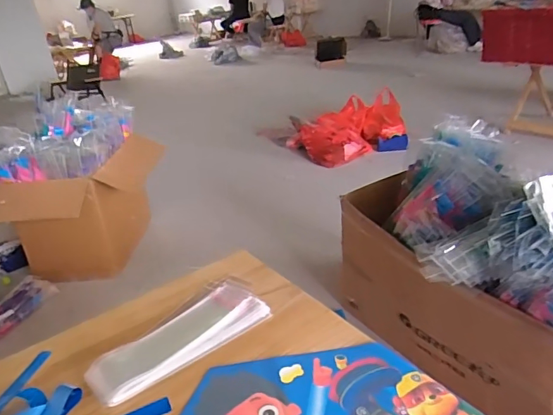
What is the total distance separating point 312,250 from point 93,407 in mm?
1484

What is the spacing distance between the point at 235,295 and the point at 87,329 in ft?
1.111

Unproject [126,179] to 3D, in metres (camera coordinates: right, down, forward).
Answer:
(-0.687, -0.128, 2.142)

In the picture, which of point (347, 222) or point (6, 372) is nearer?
point (6, 372)

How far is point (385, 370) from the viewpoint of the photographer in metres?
0.834

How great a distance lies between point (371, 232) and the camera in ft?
4.723

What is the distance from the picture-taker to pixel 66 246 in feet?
6.594

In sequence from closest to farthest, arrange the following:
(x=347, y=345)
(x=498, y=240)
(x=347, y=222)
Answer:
(x=347, y=345)
(x=498, y=240)
(x=347, y=222)

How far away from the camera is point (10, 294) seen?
1.960 meters

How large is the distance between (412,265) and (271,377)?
1.993 feet

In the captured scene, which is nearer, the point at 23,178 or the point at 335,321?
the point at 335,321

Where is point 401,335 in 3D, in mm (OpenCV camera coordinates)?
(398, 408, 1513)

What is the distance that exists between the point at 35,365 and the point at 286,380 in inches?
20.17

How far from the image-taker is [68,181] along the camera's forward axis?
1793mm

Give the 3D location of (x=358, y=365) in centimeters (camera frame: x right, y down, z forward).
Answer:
(14.8, 28.7, 85.7)

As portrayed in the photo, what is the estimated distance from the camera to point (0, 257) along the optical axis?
2220 millimetres

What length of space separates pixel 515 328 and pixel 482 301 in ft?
0.285

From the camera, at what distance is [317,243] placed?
7.350 feet

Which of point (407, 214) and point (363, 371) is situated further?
point (407, 214)

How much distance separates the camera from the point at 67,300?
2053 mm

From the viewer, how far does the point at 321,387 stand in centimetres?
82.7

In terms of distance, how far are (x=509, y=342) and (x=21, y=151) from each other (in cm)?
179.4

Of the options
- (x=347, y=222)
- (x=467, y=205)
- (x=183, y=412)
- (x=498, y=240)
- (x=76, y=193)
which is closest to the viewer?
(x=183, y=412)
